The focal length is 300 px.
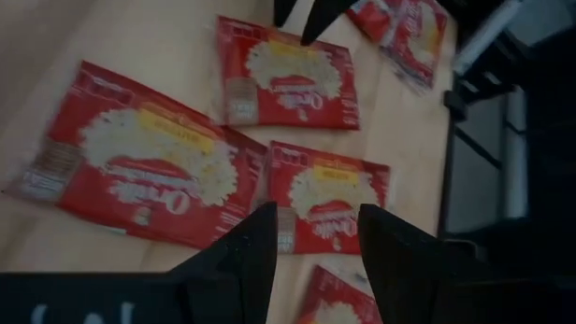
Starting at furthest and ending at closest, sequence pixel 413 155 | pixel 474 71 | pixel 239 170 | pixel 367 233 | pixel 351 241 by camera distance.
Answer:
pixel 474 71 → pixel 413 155 → pixel 351 241 → pixel 239 170 → pixel 367 233

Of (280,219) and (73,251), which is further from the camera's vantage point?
(280,219)

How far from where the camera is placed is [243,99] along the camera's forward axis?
281 millimetres

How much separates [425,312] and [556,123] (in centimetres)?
287.8

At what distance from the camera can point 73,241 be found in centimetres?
20.8

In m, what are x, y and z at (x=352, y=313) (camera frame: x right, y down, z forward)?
(0.064, 0.152, 0.299)

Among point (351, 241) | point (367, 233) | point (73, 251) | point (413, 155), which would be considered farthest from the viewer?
point (413, 155)

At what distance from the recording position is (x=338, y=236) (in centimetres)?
31.0

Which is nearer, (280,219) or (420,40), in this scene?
(280,219)

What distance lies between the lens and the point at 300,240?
0.287 meters

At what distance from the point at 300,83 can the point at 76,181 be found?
0.215 m

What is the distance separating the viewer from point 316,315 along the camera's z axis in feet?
0.920

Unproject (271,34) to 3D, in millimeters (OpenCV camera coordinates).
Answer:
(-17, -131, 311)

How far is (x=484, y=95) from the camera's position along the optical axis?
2.130 ft

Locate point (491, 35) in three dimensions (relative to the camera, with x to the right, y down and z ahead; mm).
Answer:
(332, -206, 483)

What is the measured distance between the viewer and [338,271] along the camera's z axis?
309 mm

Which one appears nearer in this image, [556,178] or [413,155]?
[413,155]

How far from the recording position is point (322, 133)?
0.336m

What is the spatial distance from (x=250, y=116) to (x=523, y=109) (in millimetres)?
2941

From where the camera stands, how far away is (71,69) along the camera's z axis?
22.7cm

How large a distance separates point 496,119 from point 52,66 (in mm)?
2610

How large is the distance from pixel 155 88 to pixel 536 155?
9.033 feet

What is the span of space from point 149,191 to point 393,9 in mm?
403
